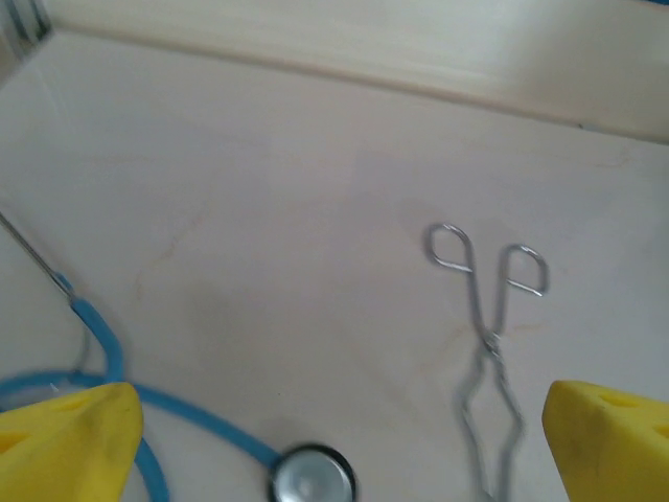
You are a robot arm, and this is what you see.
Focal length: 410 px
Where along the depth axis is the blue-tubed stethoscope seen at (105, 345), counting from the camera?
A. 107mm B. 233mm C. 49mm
B. 233mm
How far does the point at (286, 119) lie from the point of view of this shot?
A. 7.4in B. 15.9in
B. 15.9in
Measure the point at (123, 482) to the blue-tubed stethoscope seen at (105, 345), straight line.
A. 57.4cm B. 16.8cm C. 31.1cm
B. 16.8cm
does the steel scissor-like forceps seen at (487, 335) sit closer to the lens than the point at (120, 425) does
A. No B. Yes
A. No
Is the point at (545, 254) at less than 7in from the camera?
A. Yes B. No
B. No
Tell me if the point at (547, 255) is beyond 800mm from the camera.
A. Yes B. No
B. No
